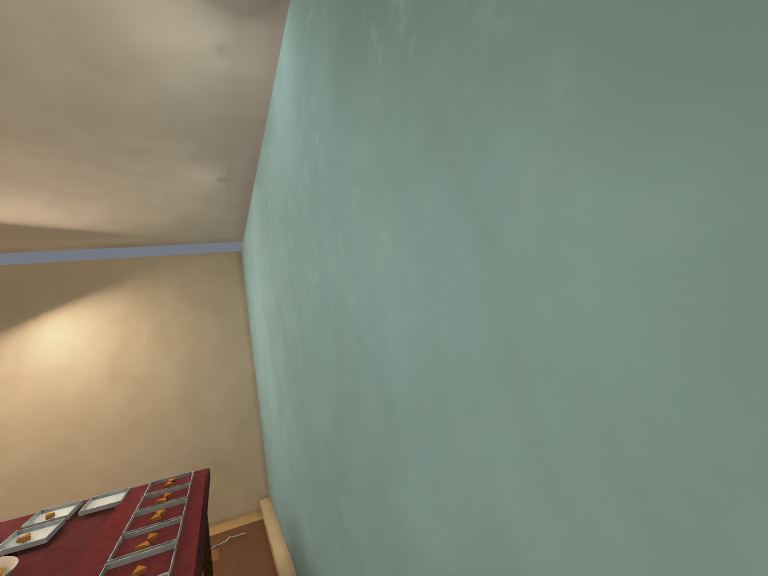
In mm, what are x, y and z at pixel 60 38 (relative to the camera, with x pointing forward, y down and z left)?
(1212, -779, 1010)

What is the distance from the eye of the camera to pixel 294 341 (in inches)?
61.71

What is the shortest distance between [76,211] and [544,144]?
303.4 cm

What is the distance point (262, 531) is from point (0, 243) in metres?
2.896

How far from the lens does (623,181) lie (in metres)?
0.281

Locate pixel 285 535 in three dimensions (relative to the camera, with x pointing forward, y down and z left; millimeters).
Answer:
(2615, 1668, 664)

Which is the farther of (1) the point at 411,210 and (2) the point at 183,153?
(2) the point at 183,153

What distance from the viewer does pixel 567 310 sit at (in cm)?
33.7

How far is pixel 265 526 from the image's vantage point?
9.995ft

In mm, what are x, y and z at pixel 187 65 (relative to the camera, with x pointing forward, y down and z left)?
(1404, -806, 711)

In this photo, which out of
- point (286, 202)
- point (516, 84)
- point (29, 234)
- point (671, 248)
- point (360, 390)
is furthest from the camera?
point (29, 234)

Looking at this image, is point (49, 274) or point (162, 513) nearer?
point (162, 513)

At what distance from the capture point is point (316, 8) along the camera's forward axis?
883mm

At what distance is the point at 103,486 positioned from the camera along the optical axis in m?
3.029

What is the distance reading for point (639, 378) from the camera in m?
0.284

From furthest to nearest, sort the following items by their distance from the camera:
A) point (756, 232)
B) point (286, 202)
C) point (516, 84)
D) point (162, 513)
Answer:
point (162, 513) > point (286, 202) > point (516, 84) > point (756, 232)

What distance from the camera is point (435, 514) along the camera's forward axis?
23.61 inches

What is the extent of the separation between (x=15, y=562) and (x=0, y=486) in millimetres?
2041

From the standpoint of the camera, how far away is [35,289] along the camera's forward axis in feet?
10.042

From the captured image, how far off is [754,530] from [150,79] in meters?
1.873

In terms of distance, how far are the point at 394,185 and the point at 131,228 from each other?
9.959 feet

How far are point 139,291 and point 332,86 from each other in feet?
10.578
